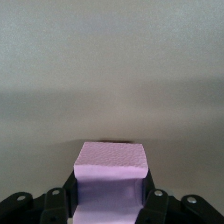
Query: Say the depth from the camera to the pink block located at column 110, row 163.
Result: 14.1 cm
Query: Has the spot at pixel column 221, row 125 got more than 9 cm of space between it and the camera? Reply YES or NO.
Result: YES
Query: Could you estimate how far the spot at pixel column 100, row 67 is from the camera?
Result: 18.5 cm
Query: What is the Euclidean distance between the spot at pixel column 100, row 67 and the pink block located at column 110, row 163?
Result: 9.7 cm
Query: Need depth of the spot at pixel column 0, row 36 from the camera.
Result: 18.1 cm
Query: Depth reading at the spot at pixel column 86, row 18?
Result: 17.5 cm
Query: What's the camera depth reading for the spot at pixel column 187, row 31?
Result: 17.4 cm
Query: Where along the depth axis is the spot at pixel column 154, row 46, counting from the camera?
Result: 17.8 cm
